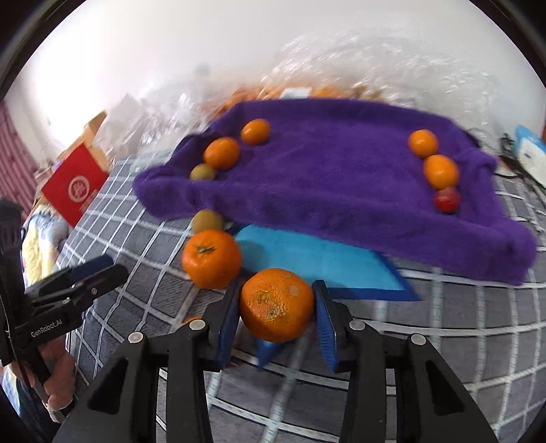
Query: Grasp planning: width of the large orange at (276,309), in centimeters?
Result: around 3.7 centimeters
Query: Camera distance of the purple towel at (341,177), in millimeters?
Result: around 182 millimeters
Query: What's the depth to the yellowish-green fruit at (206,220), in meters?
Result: around 0.159 meters
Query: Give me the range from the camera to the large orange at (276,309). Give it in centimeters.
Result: around 9.4 centimeters
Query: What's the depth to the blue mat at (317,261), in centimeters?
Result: around 14.2 centimeters
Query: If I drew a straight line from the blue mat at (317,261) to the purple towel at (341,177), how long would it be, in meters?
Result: around 0.086 meters
